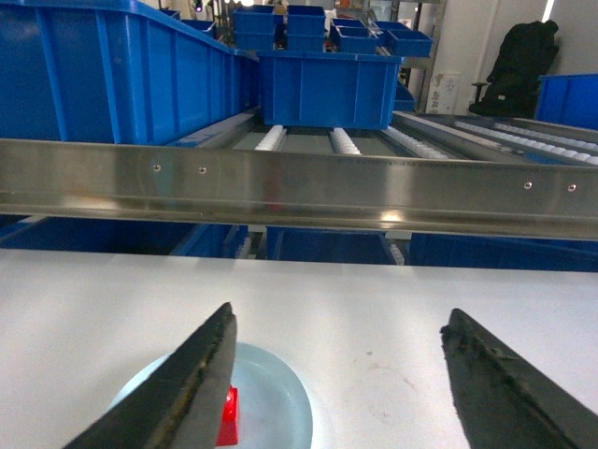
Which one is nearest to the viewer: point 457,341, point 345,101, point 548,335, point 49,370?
point 457,341

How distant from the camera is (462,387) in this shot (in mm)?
89

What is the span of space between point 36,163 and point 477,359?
1.777ft

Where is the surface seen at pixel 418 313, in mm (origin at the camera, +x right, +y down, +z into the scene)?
(148, 106, 485)

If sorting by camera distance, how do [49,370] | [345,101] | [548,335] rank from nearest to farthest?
[49,370], [548,335], [345,101]

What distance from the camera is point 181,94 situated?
23.30 inches

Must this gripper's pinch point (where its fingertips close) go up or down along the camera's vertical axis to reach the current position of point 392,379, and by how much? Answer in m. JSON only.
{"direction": "down", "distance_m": 0.132}

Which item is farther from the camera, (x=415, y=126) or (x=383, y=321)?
(x=415, y=126)

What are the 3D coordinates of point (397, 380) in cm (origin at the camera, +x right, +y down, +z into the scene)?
(9.8, 15.6, 39.2)

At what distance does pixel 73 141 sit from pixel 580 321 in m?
0.695

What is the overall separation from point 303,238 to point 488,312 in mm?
800

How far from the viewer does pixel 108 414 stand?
0.062 metres

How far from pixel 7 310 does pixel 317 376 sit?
390 millimetres

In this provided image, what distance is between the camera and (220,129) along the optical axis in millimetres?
635

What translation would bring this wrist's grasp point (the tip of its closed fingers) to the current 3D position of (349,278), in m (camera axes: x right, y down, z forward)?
(0.057, 0.044, 0.442)

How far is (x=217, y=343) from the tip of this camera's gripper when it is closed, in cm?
3.5

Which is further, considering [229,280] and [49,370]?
[229,280]

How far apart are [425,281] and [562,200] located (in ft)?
0.682

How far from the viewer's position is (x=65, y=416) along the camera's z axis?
0.344 m

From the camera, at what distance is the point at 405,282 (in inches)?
21.36

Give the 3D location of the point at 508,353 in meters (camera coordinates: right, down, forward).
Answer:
(0.045, 0.026, 0.081)

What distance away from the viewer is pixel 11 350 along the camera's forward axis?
1.333 ft

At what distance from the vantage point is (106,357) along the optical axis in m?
0.402

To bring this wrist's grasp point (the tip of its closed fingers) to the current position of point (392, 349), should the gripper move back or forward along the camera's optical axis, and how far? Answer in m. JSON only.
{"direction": "forward", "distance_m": 0.328}

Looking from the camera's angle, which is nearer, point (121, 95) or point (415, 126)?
point (121, 95)

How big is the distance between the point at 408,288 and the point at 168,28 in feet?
1.620

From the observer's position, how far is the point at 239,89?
973 mm
